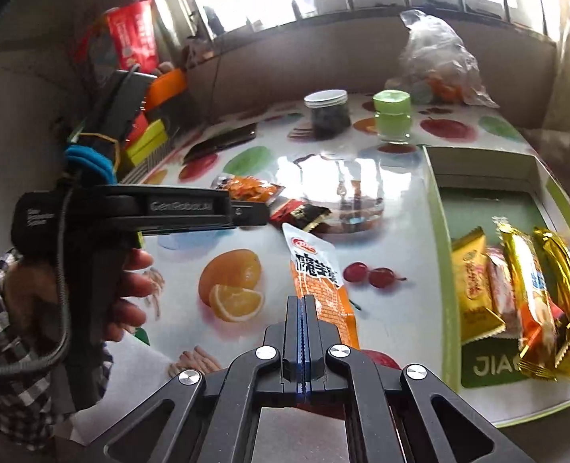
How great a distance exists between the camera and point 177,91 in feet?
1.985

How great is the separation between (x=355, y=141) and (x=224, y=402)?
13.62 inches

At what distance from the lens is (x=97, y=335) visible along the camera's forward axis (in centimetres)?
10.4

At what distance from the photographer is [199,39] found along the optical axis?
563mm

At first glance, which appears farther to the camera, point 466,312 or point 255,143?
point 255,143

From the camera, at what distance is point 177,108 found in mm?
645

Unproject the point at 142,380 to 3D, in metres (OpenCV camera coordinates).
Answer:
(-0.126, 0.128, 0.158)

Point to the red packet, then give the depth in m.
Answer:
[297, 214], 0.230 m

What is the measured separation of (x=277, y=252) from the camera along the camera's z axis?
0.220m

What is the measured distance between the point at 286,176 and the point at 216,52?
574 mm

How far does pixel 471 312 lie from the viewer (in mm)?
107

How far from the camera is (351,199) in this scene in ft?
0.793

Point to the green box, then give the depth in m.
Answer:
[440, 246], 0.155 m

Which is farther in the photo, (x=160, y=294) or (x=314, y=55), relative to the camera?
(x=314, y=55)

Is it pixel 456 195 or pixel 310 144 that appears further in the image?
pixel 310 144

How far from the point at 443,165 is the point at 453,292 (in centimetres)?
15.9

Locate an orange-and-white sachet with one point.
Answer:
(317,278)

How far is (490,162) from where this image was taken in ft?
0.605

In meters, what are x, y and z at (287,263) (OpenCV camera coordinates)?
(0.002, 0.028, 0.208)

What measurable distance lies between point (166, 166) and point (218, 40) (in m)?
0.427
